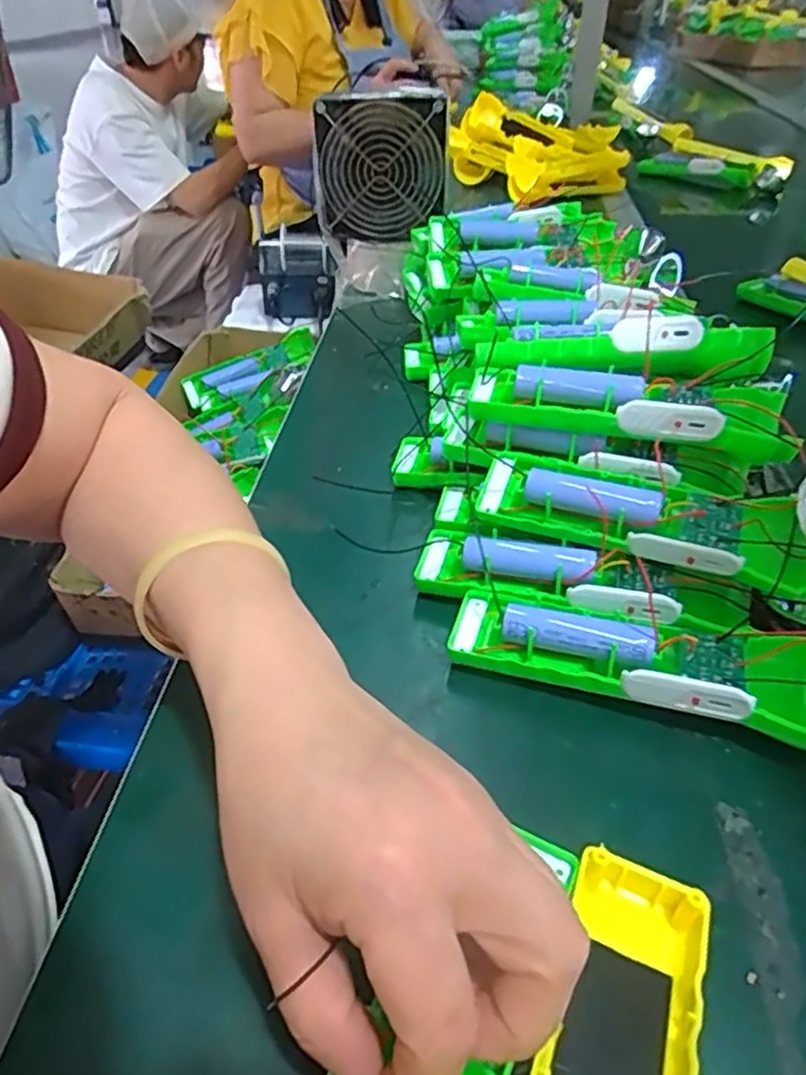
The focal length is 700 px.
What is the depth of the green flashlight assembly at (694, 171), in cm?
107.8
